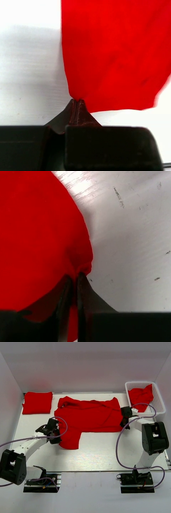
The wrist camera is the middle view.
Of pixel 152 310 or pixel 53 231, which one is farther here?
pixel 152 310

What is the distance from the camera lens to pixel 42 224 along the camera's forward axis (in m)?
0.14

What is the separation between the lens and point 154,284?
0.15m

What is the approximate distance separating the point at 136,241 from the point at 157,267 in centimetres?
2.7

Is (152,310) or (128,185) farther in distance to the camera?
(152,310)

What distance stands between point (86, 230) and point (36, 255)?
4.2 centimetres

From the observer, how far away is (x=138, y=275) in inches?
5.85

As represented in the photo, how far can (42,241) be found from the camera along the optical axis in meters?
0.14

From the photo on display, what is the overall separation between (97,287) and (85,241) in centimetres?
3.8

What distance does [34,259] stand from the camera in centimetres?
14.3

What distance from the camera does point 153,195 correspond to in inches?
5.23

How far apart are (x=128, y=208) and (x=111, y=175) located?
0.03 metres

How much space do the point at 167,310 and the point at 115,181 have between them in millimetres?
110

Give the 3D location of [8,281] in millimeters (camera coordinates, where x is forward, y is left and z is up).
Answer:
(149, 60, -20)

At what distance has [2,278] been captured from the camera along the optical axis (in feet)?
0.49

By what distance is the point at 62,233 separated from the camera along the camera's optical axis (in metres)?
0.14

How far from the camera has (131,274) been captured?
0.15 meters

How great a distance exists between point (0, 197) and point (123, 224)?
0.288ft

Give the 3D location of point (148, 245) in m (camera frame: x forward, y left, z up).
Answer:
(0.142, -0.047, 0.008)

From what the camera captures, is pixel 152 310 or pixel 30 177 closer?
pixel 30 177

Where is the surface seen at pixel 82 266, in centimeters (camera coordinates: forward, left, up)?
(14.5, 0.2, -0.8)
